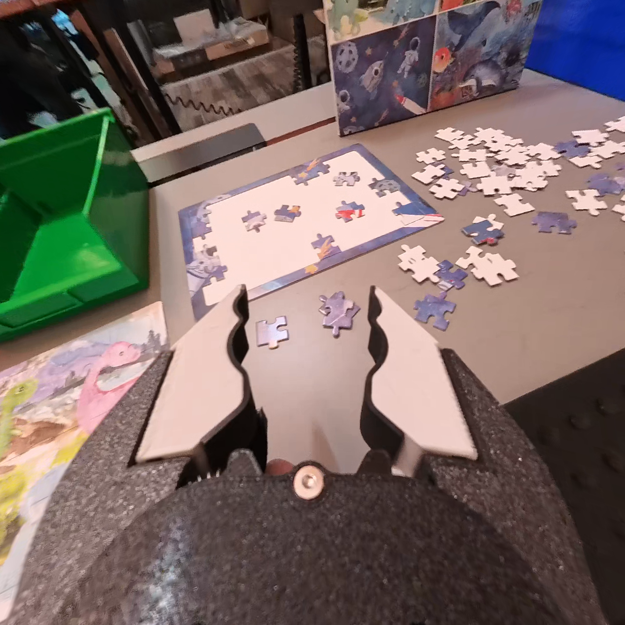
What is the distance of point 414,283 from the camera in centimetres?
26.3

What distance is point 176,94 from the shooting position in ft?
8.811

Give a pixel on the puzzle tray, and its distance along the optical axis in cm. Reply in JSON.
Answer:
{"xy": [297, 233], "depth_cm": 32.8}

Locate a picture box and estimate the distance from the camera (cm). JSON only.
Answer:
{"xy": [426, 64], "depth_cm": 38.8}

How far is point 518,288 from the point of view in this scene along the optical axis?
241 mm

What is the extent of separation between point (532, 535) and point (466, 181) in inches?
14.91

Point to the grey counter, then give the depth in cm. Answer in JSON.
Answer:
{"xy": [507, 338], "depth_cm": 21.9}

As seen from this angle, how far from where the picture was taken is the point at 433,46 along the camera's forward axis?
0.375m

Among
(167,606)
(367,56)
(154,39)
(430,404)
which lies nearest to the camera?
(167,606)

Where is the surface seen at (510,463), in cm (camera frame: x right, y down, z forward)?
(4.4, 3.4, 5.9)

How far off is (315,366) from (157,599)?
7.70 inches

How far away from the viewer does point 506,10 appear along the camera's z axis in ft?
1.189

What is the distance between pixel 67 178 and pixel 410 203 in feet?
1.737

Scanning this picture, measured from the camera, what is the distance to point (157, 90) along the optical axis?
115.9 cm

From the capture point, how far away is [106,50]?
1311 millimetres

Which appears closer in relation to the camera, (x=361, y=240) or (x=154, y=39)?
(x=361, y=240)

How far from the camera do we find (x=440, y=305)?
24.3 cm

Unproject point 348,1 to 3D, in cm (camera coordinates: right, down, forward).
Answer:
(4.6, -39.5, 33.2)

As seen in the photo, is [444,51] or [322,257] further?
[444,51]

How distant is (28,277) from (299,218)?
383 millimetres
